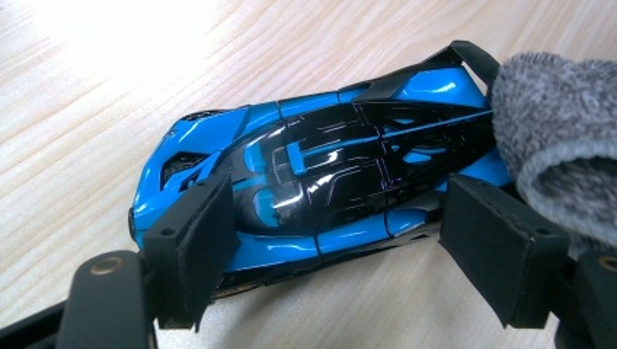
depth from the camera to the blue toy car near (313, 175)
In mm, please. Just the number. 108
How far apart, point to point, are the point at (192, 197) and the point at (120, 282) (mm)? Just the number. 25
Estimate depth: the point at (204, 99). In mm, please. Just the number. 157
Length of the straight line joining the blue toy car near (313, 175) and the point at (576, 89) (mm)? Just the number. 89
